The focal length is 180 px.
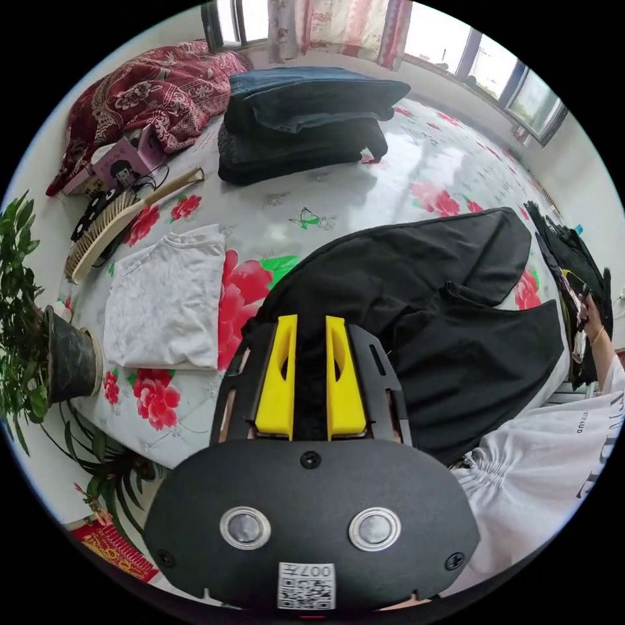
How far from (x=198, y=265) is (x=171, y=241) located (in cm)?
11.6

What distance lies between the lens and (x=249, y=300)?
325 millimetres

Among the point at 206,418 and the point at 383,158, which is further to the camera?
the point at 383,158

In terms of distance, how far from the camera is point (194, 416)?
279 mm

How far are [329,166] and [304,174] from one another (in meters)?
0.08

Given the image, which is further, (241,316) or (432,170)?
(432,170)

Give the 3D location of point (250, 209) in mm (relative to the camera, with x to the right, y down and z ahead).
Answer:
(-153, -252, 369)

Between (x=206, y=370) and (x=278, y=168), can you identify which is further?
(x=278, y=168)

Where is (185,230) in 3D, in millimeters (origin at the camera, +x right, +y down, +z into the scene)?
(-325, -217, 357)

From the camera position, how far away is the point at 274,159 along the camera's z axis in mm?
349

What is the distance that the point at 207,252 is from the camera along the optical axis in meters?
0.31

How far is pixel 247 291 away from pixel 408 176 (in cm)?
56.9

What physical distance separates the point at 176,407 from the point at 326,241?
46.1 cm

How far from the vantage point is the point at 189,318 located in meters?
0.28

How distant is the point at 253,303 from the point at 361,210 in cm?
31.6

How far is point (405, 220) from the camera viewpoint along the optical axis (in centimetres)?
37.6

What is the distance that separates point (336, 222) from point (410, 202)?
22.8 cm

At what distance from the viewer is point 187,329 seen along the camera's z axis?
0.915ft

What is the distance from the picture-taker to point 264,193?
382 mm

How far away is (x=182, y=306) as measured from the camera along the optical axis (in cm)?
27.5

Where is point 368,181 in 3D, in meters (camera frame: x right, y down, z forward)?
(0.141, -0.363, 0.401)
